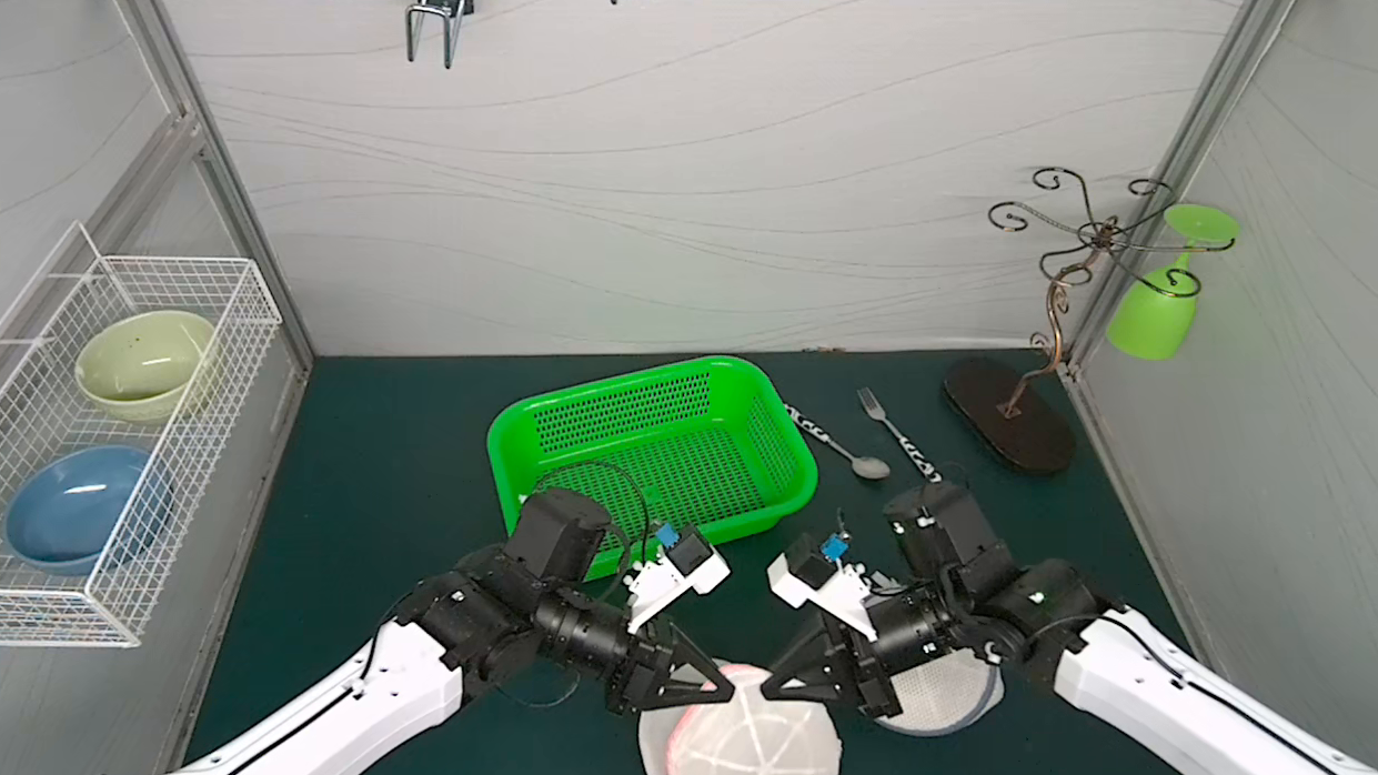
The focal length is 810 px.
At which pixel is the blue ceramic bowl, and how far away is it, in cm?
(64, 512), 66.3 cm
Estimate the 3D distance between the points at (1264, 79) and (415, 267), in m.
1.06
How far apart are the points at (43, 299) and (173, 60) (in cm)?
33.2
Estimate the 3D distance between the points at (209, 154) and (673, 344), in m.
0.66
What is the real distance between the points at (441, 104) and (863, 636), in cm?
77.2
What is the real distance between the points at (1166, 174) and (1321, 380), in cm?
33.6
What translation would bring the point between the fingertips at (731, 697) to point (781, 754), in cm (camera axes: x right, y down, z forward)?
4.2, 5.0, 0.9
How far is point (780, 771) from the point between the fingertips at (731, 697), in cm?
7.7
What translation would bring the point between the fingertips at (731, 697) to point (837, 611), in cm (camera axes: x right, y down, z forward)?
7.9, -8.1, -4.2
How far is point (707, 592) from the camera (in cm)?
63.8
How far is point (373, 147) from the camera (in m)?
1.00
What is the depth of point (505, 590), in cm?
60.5
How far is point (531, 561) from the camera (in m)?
0.60
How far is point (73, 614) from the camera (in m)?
0.56
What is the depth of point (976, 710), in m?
0.84
